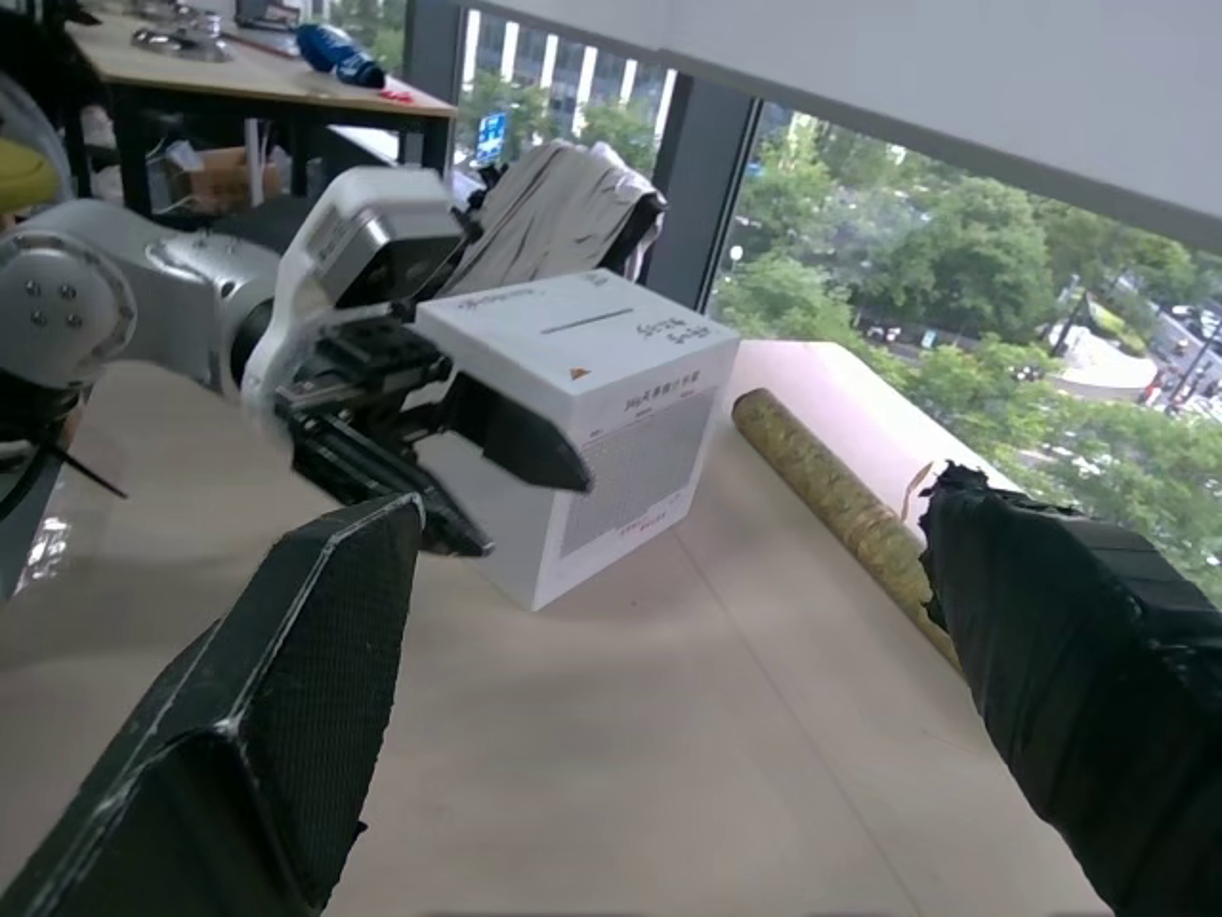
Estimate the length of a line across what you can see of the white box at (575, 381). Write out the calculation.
Real span ≈ 17.8 cm
Endpoints: (557, 280), (609, 561)
Apparent span = √((609 − 557)² + (561 − 280)²) = 286 px
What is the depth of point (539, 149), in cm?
112.2
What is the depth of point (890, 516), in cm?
52.4
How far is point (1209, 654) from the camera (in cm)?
6.4
